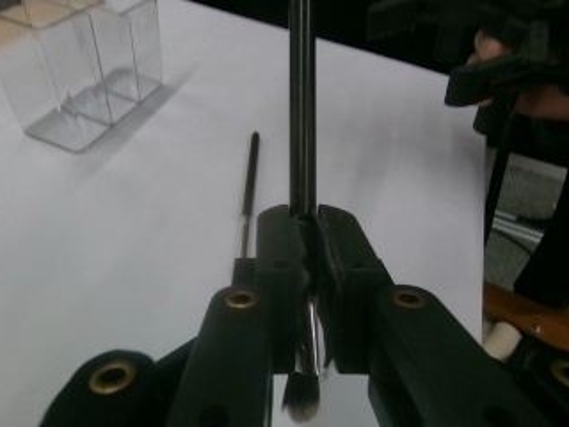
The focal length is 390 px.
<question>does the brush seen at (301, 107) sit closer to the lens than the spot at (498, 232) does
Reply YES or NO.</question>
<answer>YES</answer>
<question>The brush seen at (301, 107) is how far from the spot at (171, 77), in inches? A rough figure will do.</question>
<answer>14</answer>
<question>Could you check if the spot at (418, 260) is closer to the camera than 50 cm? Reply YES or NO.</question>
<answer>YES</answer>
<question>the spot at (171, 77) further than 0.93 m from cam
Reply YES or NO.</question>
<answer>NO</answer>
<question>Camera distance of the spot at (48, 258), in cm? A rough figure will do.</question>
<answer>24</answer>
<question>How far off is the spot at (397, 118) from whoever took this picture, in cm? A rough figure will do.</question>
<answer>41</answer>
